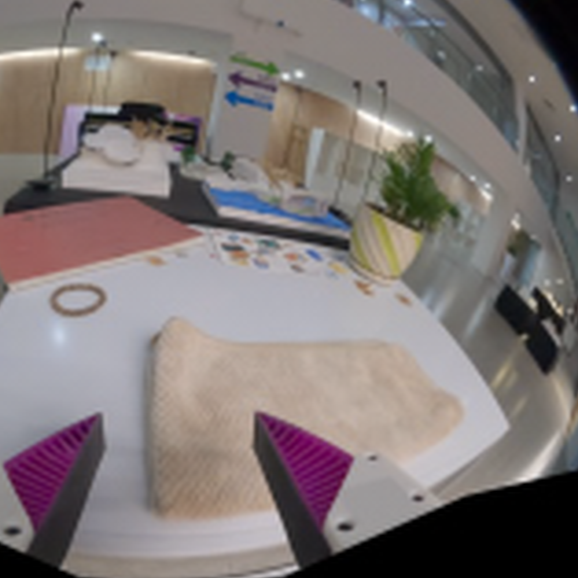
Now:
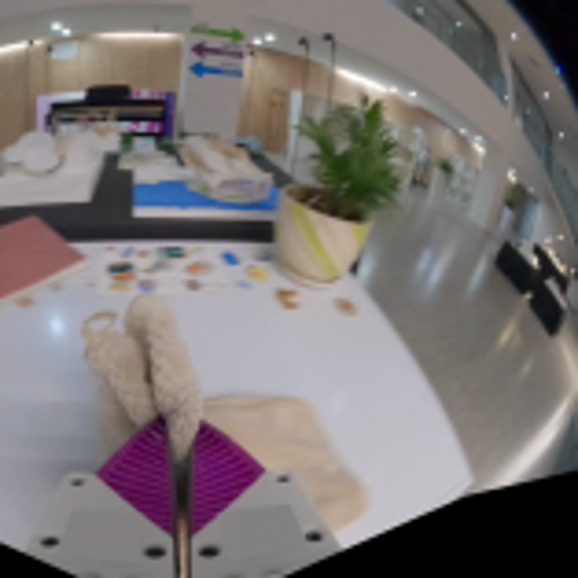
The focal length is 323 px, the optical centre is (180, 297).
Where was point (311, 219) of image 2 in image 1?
[386, 224]
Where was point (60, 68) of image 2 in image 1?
[92, 80]
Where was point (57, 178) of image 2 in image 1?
[135, 171]
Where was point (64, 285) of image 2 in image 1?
[188, 253]
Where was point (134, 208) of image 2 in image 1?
[218, 206]
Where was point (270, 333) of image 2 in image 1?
[362, 308]
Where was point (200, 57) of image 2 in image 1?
[236, 86]
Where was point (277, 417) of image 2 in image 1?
[395, 354]
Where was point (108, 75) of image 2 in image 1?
[138, 94]
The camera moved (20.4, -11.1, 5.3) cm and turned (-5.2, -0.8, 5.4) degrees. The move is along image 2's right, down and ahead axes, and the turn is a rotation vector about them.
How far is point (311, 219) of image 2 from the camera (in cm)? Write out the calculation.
Same point in image 1: (386, 224)
Lens distortion: too large to triangulate
Depth ~ 47.0 cm
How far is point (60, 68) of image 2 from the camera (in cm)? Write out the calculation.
Same point in image 1: (92, 80)
Lens distortion: too large to triangulate
Depth ~ 404.3 cm
